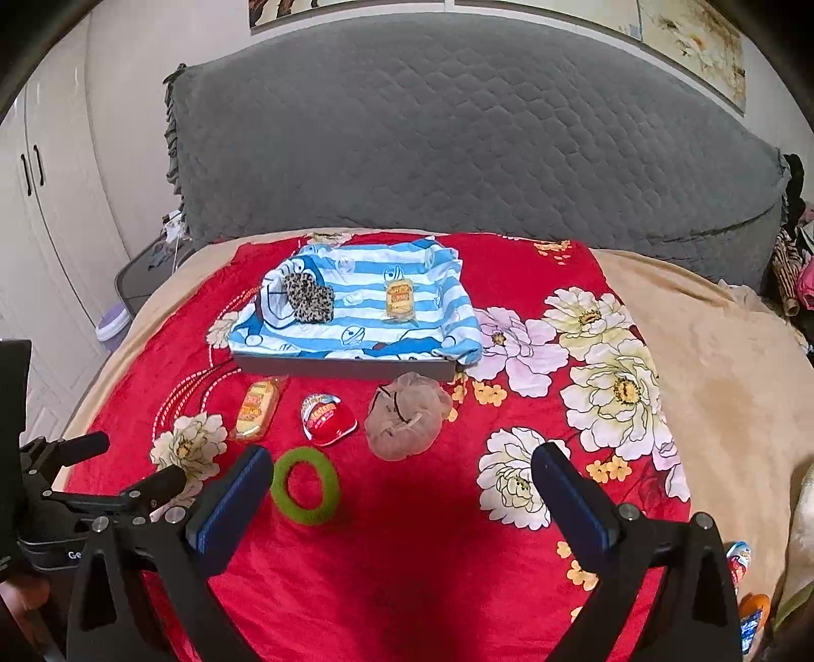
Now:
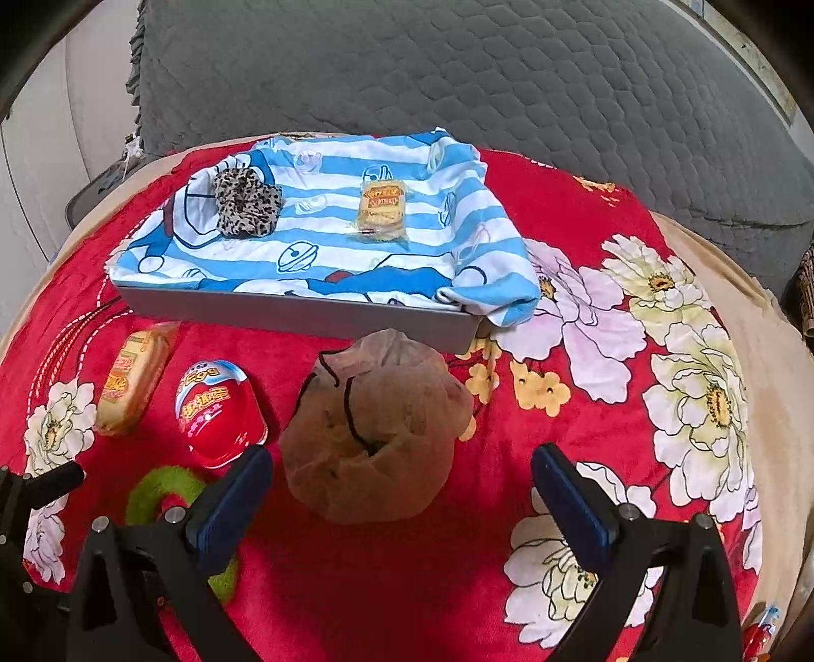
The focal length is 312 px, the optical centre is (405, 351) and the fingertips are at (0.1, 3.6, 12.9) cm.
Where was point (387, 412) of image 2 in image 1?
[413, 407]
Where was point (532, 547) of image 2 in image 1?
[490, 469]
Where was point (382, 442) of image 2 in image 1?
[412, 419]
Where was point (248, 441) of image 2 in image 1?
[343, 431]
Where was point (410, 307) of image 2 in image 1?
[420, 360]
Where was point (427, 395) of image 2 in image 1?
[429, 400]
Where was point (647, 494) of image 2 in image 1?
[562, 444]
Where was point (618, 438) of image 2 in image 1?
[541, 415]
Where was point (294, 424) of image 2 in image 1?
[371, 416]
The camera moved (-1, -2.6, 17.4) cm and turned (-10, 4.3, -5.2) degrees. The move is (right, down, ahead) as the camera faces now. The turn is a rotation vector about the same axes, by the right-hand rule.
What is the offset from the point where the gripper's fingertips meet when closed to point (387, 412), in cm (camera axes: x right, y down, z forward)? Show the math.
In image 1: (413, 407)
Lens distortion: small
Corrected for the turn = (413, 407) rotated by (10, -4.3, 5.2) degrees = (387, 351)
Parallax in y = 351 − 412 = -61 px
Pixels from centre = 351 − 351 = 0 px
Depth = (focal length × move down − pixels from centre × move ahead) ÷ parallax = (312 × (-2.6) − 0 × 17.4) ÷ (-61) = (-811.2 − 0) ÷ (-61) = -811.2 ÷ (-61) = 13.3 cm
Right of the camera = (x − centre x) × depth ÷ focal length = (387 − 405) × 13.3 ÷ 312 = -0.8 cm
Down from the camera = (y − centre y) × depth ÷ focal length = (412 − 351) × 13.3 ÷ 312 = 2.6 cm
Offset = (right, down, depth) − fingertips = (-0.8, 2.6, 13.3) − (0.1, 3.6, 12.9) = (-0.9, -1.0, 0.4) cm
Between the fingers? maybe
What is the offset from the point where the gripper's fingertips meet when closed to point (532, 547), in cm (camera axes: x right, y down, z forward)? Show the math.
In image 1: (490, 469)
Lens distortion: too large to triangulate
Estimated depth ≈ 11.8 cm
Right of the camera ≈ 6.1 cm
Down from the camera ≈ 9.4 cm
Offset = (right, down, depth) − fingertips = (6.1, 9.4, 11.8) − (0.1, 3.6, 12.9) = (6.0, 5.8, -1.1) cm
Between the fingers? no
